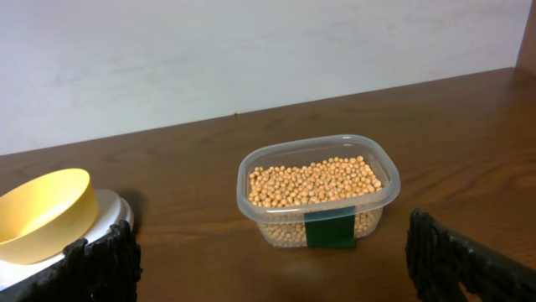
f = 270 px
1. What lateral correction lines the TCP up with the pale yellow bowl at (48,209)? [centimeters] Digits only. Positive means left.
27.3
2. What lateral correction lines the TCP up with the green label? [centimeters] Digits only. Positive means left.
-6.2
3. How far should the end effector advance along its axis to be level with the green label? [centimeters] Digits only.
13.3
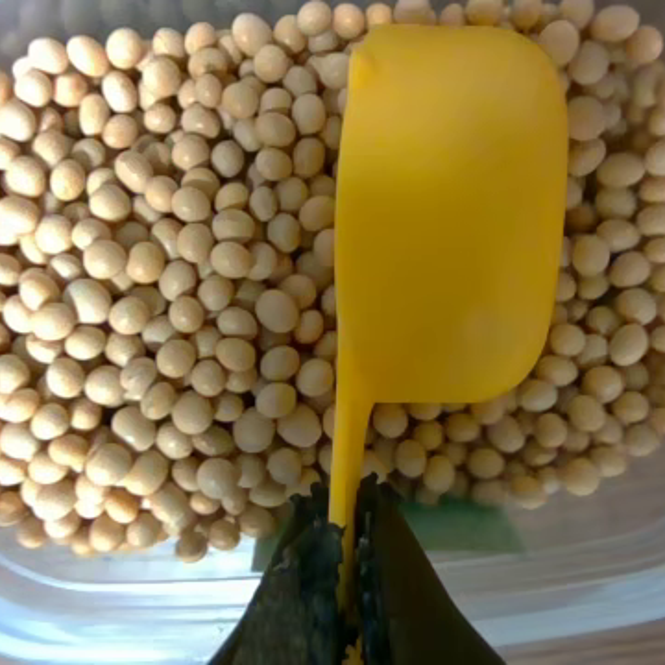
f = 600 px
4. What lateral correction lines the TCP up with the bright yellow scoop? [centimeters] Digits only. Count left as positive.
-1.9
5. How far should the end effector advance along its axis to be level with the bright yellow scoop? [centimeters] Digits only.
1.9
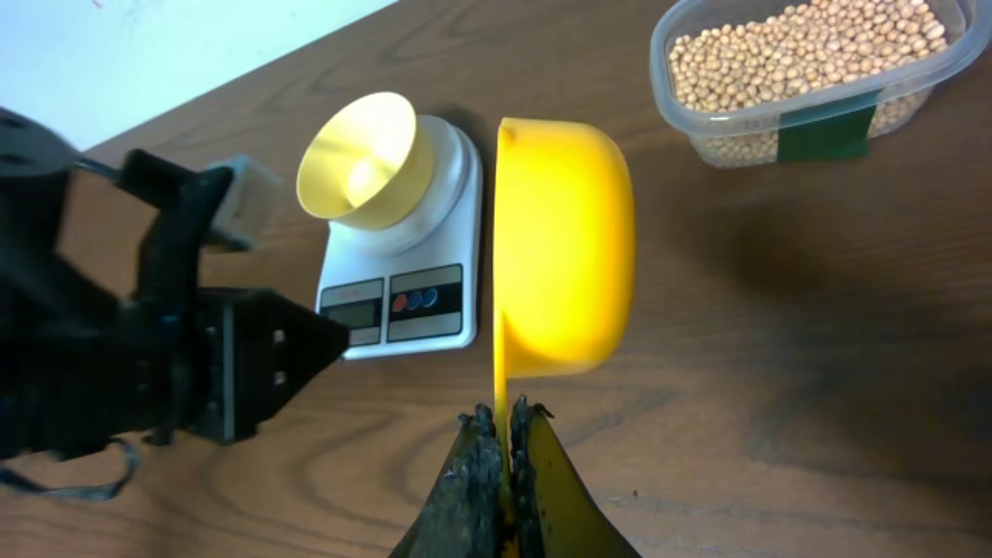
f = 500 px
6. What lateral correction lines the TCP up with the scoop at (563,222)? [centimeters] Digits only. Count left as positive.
-1.4
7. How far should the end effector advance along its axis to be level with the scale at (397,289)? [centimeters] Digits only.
29.0
